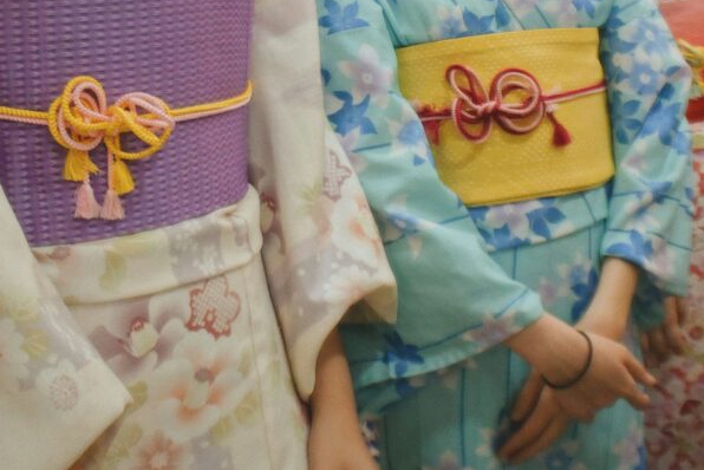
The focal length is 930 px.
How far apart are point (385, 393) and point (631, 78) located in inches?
21.4

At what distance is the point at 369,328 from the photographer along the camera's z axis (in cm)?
111

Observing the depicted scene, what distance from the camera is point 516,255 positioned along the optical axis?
1.16 metres

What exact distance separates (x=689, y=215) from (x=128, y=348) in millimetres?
817

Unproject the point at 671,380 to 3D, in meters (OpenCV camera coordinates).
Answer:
(0.58, 0.27, 1.67)

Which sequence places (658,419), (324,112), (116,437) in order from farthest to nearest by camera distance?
1. (658,419)
2. (324,112)
3. (116,437)

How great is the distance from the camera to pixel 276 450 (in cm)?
87

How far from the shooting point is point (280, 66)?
37.4 inches

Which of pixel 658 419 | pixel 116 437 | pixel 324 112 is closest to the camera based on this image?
pixel 116 437

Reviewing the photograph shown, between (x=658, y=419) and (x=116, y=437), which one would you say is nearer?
(x=116, y=437)

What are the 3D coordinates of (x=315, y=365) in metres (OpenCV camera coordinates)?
(-0.04, 0.13, 0.95)

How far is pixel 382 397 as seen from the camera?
1111 mm

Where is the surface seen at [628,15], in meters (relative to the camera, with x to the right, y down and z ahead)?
(0.38, -0.30, 1.25)

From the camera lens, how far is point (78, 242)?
78 cm

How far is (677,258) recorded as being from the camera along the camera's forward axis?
1.23 metres

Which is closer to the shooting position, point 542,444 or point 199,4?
point 199,4

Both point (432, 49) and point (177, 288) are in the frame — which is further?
point (432, 49)

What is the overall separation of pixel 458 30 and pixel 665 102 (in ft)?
1.16

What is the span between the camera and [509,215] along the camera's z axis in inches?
45.2

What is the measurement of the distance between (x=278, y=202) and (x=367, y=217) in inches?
4.1

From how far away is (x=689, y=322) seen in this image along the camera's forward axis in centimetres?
164

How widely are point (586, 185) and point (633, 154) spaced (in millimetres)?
91

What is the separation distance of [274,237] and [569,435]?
1.73 ft
